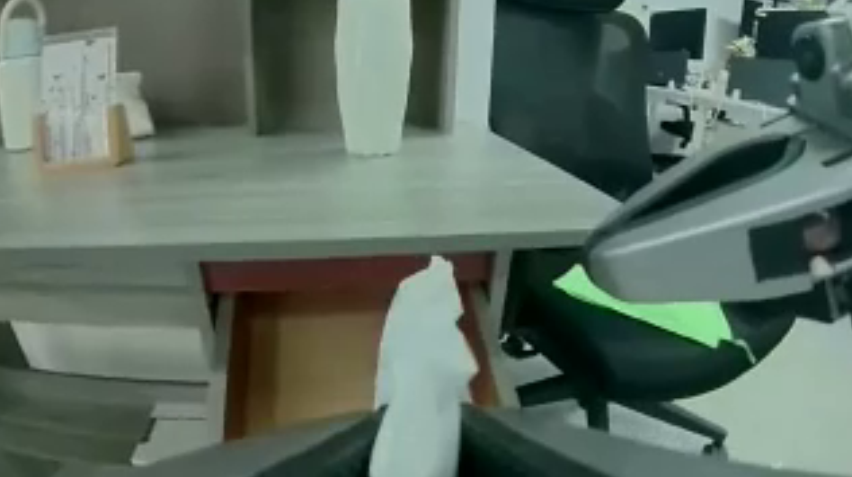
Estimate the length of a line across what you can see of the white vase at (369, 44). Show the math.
Physical size ≈ 7.1 cm
Edges: (335, 44), (411, 44)
Size in pixels = 411 - 335 = 76 px
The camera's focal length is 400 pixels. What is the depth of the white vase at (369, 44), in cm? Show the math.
Depth = focal length * physical size / size in pixels = 400 * 7.1 / 76 = 37.4 cm
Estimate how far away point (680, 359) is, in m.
0.483
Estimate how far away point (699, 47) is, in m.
2.312
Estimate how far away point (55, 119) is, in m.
0.339
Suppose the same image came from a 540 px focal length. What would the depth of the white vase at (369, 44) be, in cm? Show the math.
Depth = focal length * physical size / size in pixels = 540 * 7.1 / 76 = 50.4 cm
